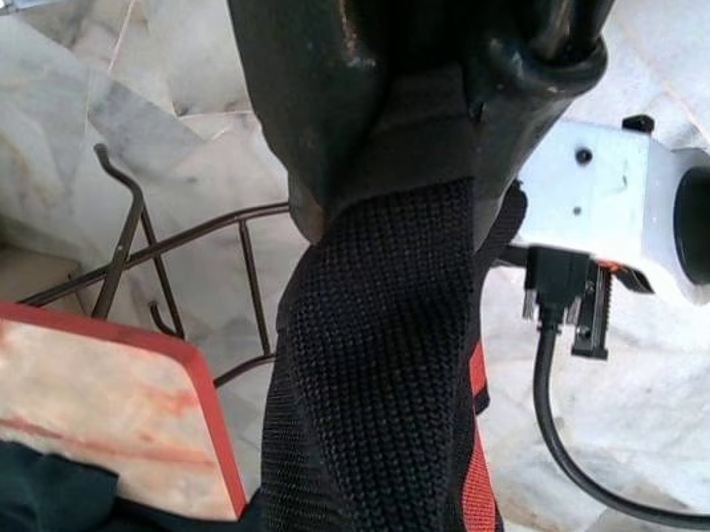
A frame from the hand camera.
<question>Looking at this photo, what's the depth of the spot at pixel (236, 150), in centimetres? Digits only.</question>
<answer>109</answer>
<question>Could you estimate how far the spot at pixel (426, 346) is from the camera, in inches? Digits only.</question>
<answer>2</answer>
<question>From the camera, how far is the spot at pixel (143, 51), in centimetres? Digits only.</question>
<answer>103</answer>
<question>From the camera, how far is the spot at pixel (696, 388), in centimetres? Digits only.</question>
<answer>101</answer>
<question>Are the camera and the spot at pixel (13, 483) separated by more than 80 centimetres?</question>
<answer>no</answer>
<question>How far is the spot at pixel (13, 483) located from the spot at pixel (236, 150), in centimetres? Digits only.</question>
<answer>71</answer>
